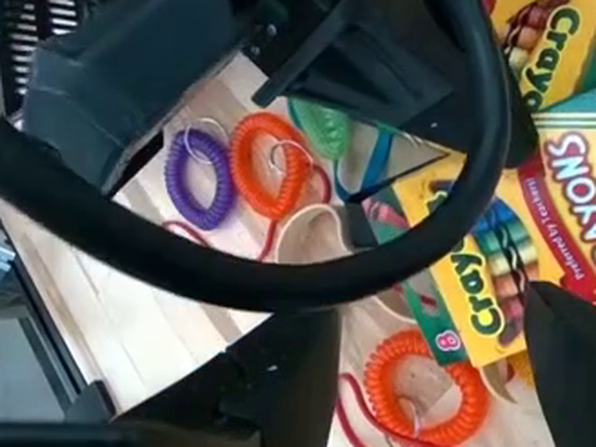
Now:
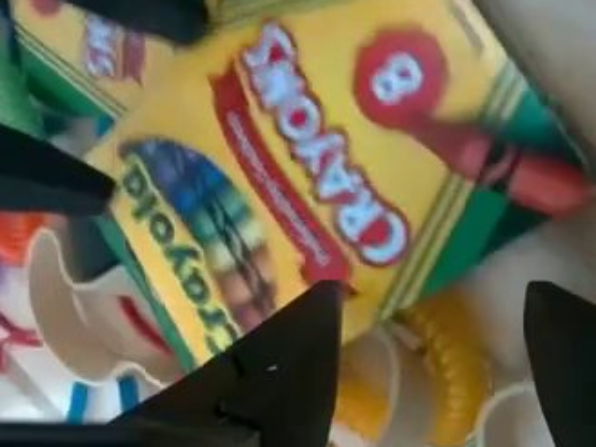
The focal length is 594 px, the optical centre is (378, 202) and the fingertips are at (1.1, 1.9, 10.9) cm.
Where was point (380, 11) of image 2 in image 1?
out of view
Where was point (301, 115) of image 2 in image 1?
[583, 189]
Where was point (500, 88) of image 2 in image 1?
out of view
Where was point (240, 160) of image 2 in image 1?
[531, 207]
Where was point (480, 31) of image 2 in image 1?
out of view
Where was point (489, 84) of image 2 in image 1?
out of view
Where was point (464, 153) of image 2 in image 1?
out of view
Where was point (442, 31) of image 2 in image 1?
out of view
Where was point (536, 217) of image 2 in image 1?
out of view
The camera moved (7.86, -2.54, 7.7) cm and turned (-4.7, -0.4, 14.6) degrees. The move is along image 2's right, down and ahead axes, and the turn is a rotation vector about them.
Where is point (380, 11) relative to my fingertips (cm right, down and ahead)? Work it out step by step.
In image 1: out of view, so can't triangulate
Depth ≈ 10.5 cm
Right of the camera = (x − centre x) × depth / focal length = (380 − 378) × 10.5 / 594 = 0.0 cm
Down from the camera = (y − centre y) × depth / focal length = (11 − 202) × 10.5 / 594 = -3.4 cm
From the fingertips = (right, down, depth) − fingertips = (0.0, -3.4, 10.5) − (1.1, 1.9, 10.9) = (-1.1, -5.3, -0.4) cm
If I closed now, would that point be between the fingertips? no
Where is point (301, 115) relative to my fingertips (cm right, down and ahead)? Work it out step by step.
In image 1: (583, 189)
Lens distortion: small
Without the rotation = (583, 189) rotated by (4.7, 0.4, -14.6) degrees = (573, 88)
Disparity in x = 573 − 301 = 272 px
Pixels from centre = 573 − 378 = 195 px
Depth = (focal length × move right − pixels from centre × move ahead) / disparity = (594 × 7.86 − 195 × 7.7) / 272 = (4668.84 − 1501.5) / 272 = 3167.34 / 272 = 11.6 cm
Right of the camera = (x − centre x) × depth / focal length = (301 − 378) × 11.6 / 594 = -1.5 cm
Down from the camera = (y − centre y) × depth / focal length = (115 − 202) × 11.6 / 594 = -1.7 cm
From the fingertips = (right, down, depth) − fingertips = (-1.5, -1.7, 11.6) − (1.1, 1.9, 10.9) = (-2.6, -3.6, 0.7) cm
If I closed now, would that point be between the fingertips? no
